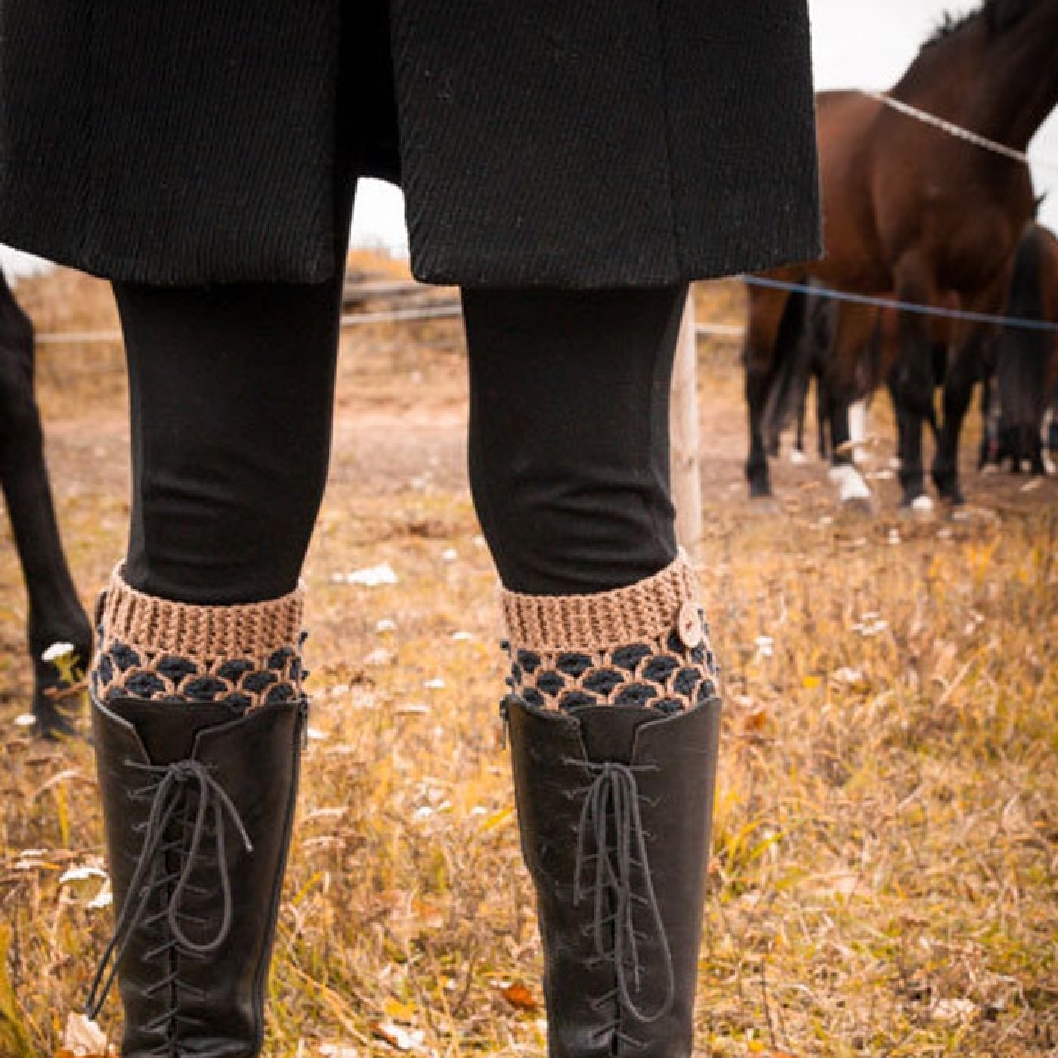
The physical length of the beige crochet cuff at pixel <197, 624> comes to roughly 0.12m.
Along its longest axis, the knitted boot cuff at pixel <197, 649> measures 0.12m.
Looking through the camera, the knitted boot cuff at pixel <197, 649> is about 1.39m away.
